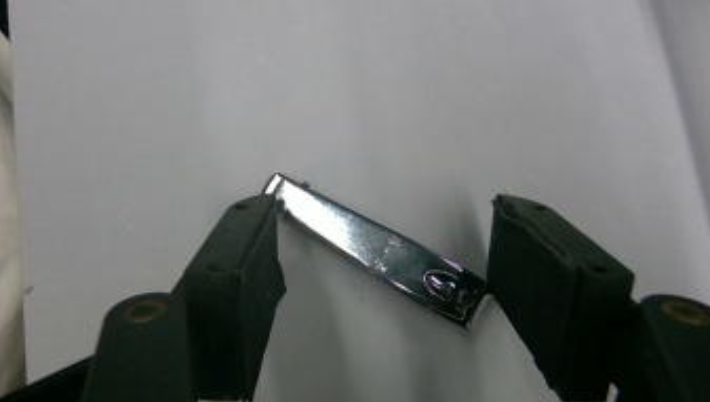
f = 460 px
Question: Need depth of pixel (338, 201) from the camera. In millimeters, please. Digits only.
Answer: 113

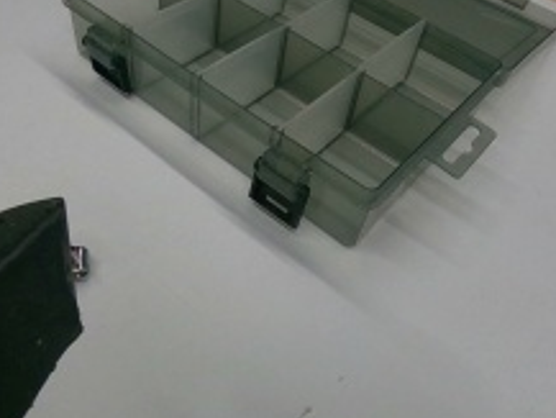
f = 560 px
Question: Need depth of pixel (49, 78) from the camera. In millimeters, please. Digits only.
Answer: 298

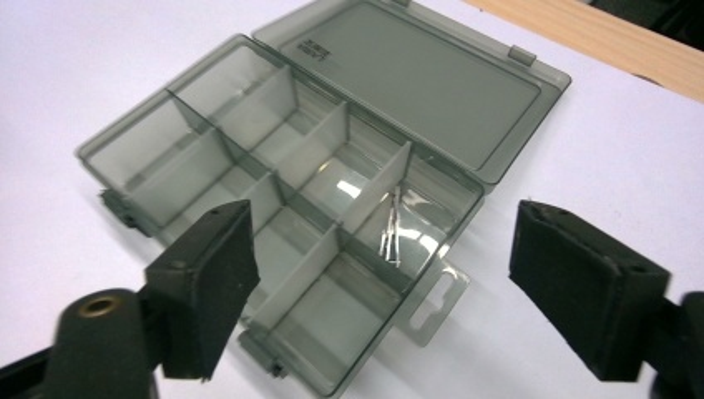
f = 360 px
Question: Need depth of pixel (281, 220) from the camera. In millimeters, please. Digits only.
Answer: 229

